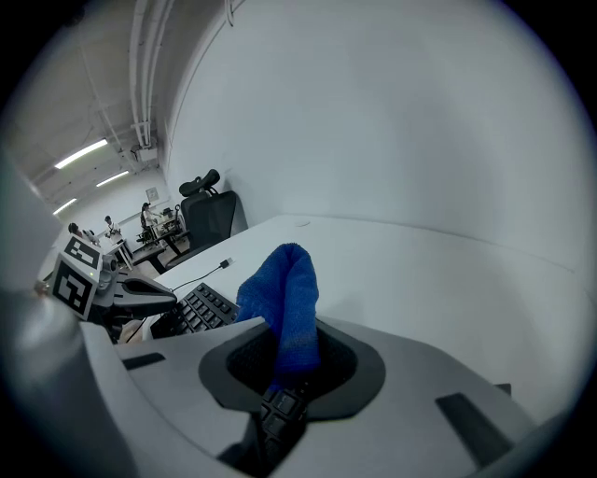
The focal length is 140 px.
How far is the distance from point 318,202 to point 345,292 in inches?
15.54

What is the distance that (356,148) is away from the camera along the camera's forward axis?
0.344 m

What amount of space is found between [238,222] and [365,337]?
3.637 ft

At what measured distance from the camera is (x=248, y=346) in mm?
61

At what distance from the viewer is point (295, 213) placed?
2.029 feet

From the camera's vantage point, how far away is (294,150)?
0.477 metres

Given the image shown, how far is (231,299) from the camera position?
0.724 ft

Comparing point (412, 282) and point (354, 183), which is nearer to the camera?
point (412, 282)

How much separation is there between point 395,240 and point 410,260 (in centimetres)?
8.3

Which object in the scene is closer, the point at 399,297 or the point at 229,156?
the point at 399,297

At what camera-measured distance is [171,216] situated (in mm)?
3542

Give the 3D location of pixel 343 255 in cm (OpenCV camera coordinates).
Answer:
(9.7, 2.3, 28.2)

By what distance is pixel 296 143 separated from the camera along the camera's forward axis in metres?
0.455

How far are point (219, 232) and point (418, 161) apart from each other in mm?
1082

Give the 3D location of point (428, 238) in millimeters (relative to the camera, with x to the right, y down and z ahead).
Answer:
(317, -14, 267)

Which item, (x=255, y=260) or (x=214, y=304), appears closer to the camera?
(x=214, y=304)

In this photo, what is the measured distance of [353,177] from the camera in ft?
1.290
